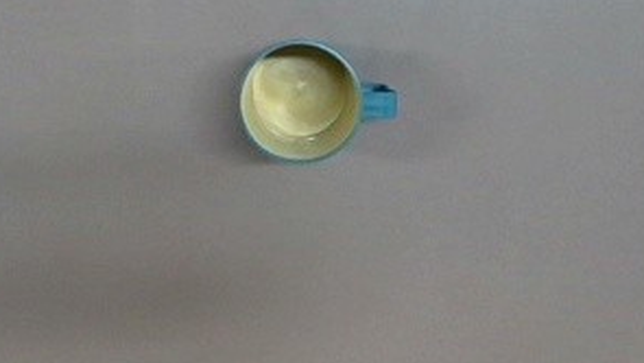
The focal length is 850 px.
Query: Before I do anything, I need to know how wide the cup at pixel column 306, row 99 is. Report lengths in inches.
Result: roughly 3.5 in
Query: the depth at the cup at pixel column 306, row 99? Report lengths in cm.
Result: roughly 64.4 cm
